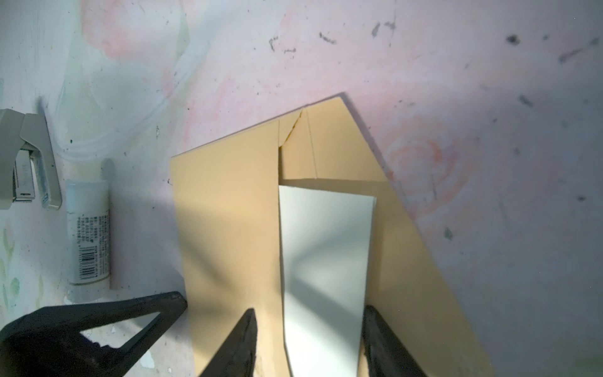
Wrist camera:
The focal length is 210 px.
If I widen the canvas only on the side opposite where the envelope lies relative to the gripper, do I extend the left or right edge?
Answer:
Right.
Seen from the wrist camera, should the robot steer its gripper right or left to approach the envelope?
Answer:
Left.
